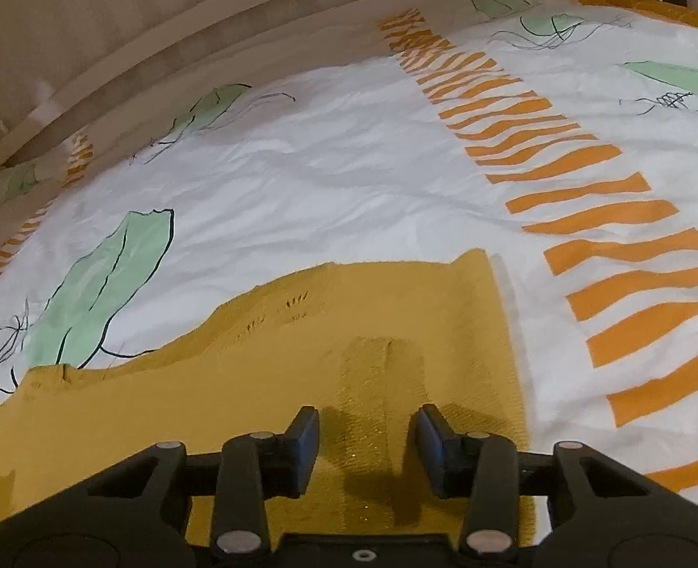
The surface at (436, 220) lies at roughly 22.7 cm from the camera.
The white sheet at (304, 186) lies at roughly 32.0 cm from the camera.
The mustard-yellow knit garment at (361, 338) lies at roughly 17.9 cm from the camera.
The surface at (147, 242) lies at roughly 36.4 cm from the camera.
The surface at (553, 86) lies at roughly 32.7 cm from the camera.
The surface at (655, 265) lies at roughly 15.7 cm from the camera.
